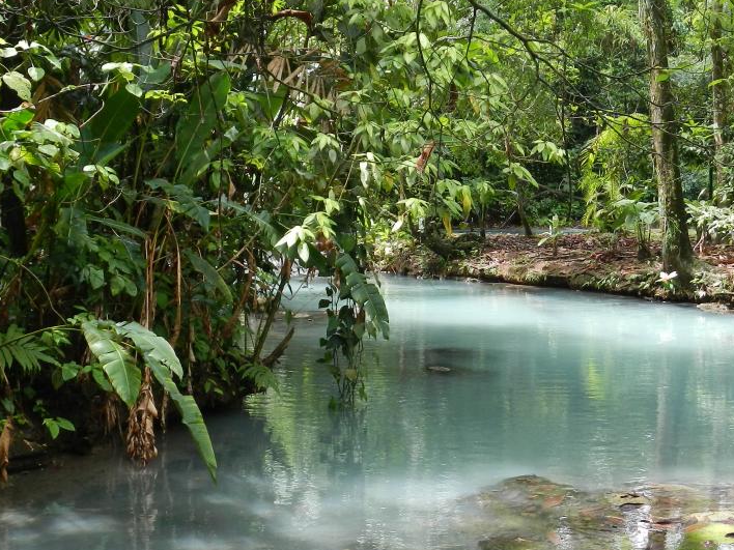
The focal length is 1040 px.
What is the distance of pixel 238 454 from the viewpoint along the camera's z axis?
614 centimetres

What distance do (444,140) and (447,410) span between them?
6.35 ft

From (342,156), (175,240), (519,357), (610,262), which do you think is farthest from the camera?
(610,262)

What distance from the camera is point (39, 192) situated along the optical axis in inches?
196

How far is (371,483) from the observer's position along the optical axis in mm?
5529

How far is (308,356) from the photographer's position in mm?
9600

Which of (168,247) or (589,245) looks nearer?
(168,247)

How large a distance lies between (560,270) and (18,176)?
11978mm

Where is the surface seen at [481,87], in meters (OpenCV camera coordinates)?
(0.63, -1.03, 5.64)

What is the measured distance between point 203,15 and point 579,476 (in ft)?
10.2

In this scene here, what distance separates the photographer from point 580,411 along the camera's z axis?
281 inches

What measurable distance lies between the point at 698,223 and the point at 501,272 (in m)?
3.18

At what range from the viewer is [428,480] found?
5.51 metres

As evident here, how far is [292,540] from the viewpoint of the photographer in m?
4.62

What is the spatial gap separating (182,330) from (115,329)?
169 cm

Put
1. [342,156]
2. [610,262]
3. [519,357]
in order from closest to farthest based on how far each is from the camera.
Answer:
[342,156]
[519,357]
[610,262]

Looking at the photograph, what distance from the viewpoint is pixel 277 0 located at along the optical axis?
6.41m

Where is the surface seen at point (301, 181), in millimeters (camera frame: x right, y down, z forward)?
(-409, -594, 6608)

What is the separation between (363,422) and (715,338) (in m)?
4.92

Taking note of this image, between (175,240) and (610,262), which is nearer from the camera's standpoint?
(175,240)

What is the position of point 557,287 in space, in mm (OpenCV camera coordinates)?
(2820, 183, 15256)

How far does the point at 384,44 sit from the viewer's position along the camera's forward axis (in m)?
6.49

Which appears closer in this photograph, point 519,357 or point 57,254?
point 57,254
